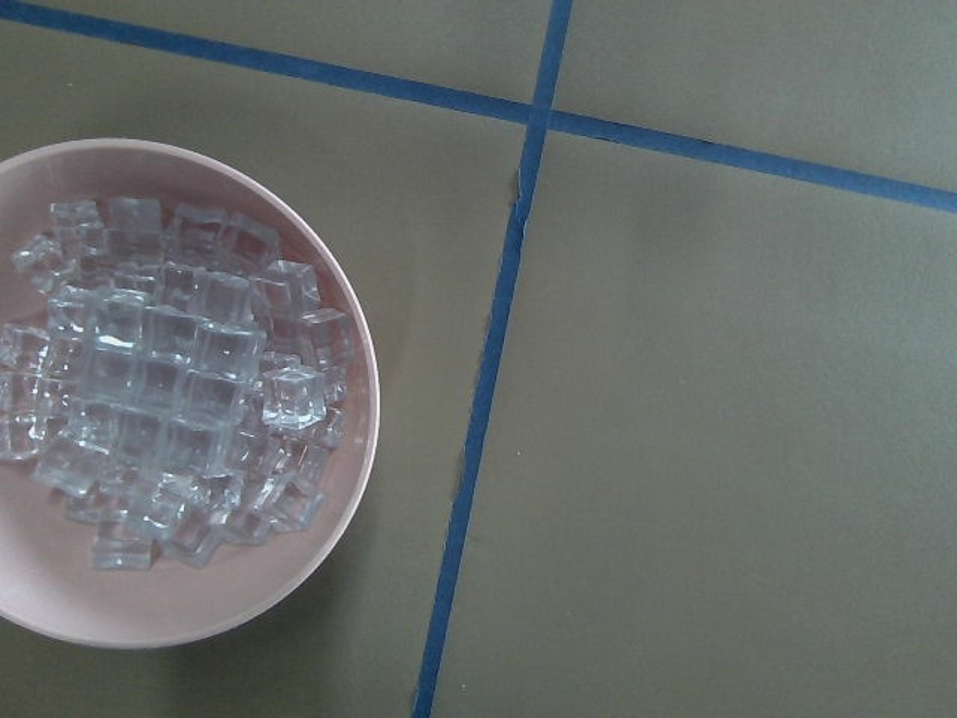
In which direction, right or left, would the ice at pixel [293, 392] travel across the frame if it were taken away from the middle?
Answer: left
Which image direction, left or right, takes a centred tool toward the ice?
Answer: left
